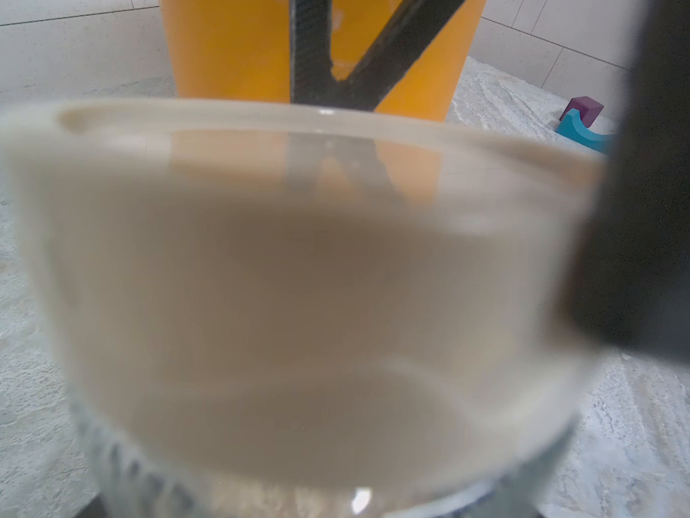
Q: Find the distance between point column 49, row 473 and the camera. Report lengths in centimetres.
A: 15.9
Q: i need the depth for point column 445, row 444
Report lengths in centimetres.
A: 11.4
Q: Depth-wise, point column 110, row 460 or point column 67, row 428: which comes first?
A: point column 110, row 460
